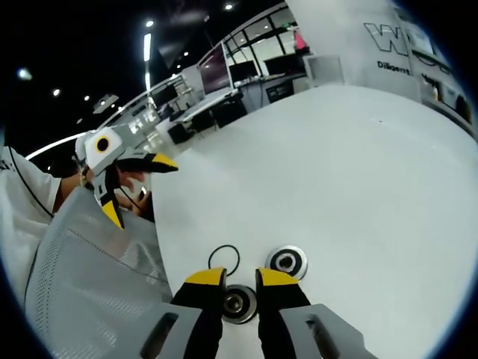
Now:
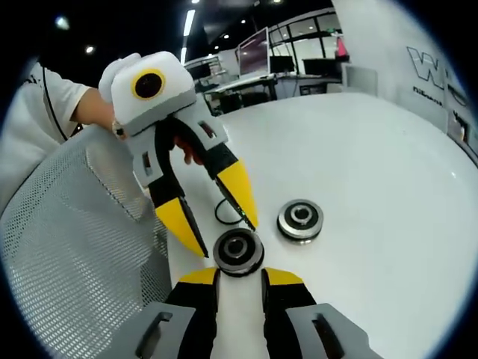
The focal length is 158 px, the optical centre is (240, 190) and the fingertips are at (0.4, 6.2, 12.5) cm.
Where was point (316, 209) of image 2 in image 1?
[299, 254]
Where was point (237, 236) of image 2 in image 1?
[232, 293]
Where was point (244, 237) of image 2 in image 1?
[238, 293]
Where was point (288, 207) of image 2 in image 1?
[273, 256]
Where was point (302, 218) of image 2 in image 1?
[286, 267]
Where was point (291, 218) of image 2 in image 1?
[277, 268]
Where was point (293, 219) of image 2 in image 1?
[278, 269]
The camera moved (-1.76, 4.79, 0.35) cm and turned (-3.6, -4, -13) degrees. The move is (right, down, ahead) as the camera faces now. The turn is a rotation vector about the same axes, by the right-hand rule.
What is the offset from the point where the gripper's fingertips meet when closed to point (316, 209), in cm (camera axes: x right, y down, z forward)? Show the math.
In image 1: (299, 254)
Lens distortion: too large to triangulate
Estimated depth ≈ 13.2 cm
Right of the camera ≈ 6.9 cm
Down from the camera ≈ 1.8 cm
From the fingertips = (right, down, depth) - fingertips = (6.9, 1.8, 13.2) - (0.4, 6.2, 12.5) = (6.5, -4.4, 0.7) cm
Between the fingers? no
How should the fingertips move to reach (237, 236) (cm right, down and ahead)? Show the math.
In image 1: (232, 293)
Lens distortion: too large to triangulate
Estimated depth ≈ 13.2 cm
Right of the camera ≈ -0.3 cm
Down from the camera ≈ 4.0 cm
From the fingertips = (right, down, depth) - fingertips = (-0.3, 4.0, 13.2) - (0.4, 6.2, 12.5) = (-0.7, -2.2, 0.7) cm
Between the fingers? no
